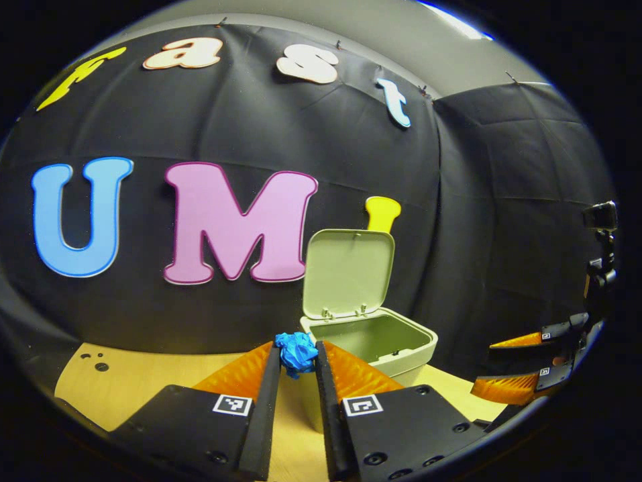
1. Point column 129, row 199 and point column 213, row 293: which one is nearer to the camera?
point column 129, row 199
2. Verify: point column 223, row 311 has smaller depth from the camera than point column 391, row 281. (yes/no)
yes
3. From this vantage point, how far off is point column 231, row 185?
around 425 mm
4. Is point column 286, row 291 more in the foreground than point column 408, row 192? (yes/no)
yes
